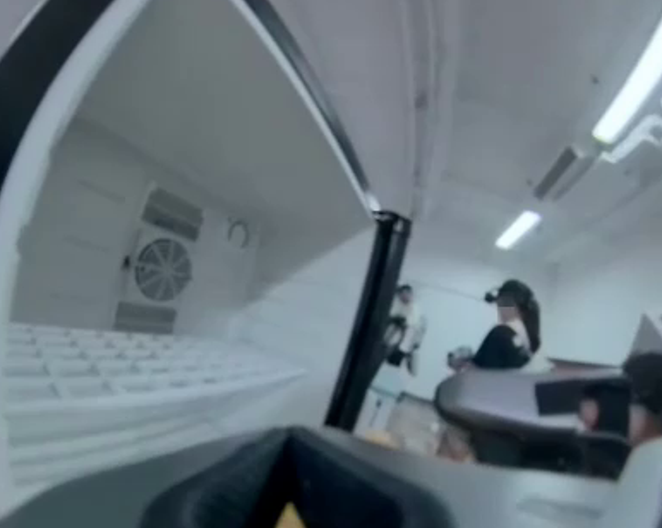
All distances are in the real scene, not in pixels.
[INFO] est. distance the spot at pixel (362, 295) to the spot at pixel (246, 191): 8.5 inches.
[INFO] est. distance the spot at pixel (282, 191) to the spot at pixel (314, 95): 5.7 inches.
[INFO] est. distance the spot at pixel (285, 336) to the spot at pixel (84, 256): 11.5 inches.
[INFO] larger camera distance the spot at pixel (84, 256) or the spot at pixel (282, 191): The spot at pixel (282, 191).
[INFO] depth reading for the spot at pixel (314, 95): 7.2 inches.
